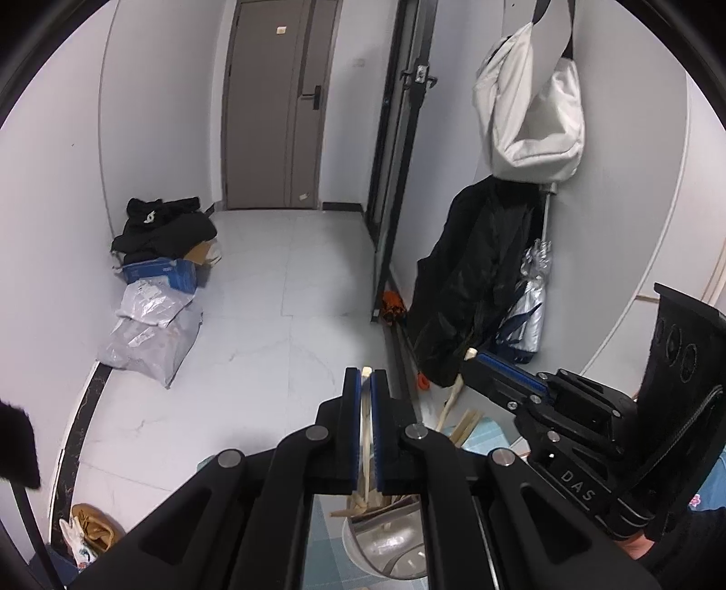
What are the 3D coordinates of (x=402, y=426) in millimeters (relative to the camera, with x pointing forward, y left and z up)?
(81, -12, -36)

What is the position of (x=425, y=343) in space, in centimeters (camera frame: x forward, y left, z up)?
(57.2, -13.3, -7.0)

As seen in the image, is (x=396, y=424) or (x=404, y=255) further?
(x=404, y=255)

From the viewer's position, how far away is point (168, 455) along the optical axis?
59.8 centimetres

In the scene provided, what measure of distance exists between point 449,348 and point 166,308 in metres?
0.985

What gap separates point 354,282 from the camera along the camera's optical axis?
1.441 metres

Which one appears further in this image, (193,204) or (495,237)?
(193,204)

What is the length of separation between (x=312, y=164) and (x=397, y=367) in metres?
1.841

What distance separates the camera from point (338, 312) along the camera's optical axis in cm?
123.5

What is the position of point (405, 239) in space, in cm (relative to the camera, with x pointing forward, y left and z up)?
(119.3, -18.9, 30.6)

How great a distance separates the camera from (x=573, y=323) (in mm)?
369

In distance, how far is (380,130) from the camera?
69.85 inches

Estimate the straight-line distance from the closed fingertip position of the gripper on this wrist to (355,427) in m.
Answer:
0.050

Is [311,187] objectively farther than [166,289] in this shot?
Yes

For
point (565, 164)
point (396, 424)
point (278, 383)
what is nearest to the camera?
point (396, 424)

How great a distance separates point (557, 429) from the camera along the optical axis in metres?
0.100

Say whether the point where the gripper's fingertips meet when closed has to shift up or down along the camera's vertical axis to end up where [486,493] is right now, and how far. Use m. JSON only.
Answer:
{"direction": "down", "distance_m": 0.017}

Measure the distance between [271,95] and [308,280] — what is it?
1597 mm

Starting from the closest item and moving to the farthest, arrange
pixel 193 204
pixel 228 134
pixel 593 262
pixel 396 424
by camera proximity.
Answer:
pixel 396 424 → pixel 593 262 → pixel 193 204 → pixel 228 134

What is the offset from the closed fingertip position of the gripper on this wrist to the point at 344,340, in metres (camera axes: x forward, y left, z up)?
(0.973, 0.072, -0.086)

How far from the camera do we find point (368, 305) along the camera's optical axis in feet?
4.262

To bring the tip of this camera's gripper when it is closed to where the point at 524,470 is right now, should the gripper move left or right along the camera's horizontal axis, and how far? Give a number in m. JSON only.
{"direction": "right", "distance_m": 0.044}

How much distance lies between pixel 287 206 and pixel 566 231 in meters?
2.276

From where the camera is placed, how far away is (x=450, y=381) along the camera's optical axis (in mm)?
573

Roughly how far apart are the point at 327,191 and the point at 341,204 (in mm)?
167

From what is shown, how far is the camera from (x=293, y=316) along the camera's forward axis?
1179mm
